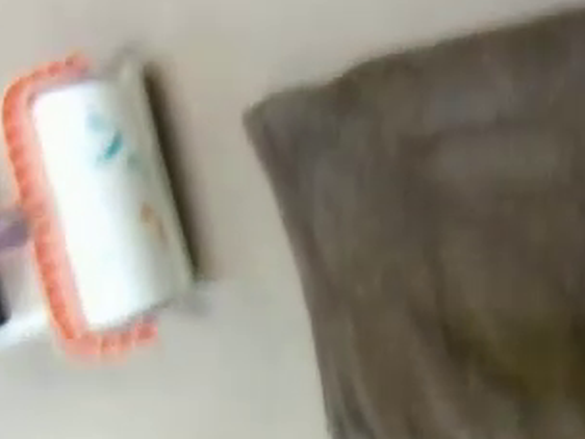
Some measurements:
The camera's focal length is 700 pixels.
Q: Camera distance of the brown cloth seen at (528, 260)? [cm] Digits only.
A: 20.0
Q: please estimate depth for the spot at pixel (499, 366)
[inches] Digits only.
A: 8.4
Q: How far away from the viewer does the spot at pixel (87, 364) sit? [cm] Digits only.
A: 44.5
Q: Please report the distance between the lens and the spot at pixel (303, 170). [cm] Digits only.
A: 25.5
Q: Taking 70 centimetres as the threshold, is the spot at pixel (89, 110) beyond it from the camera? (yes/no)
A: No
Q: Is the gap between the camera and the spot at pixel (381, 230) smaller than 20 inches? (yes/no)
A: Yes
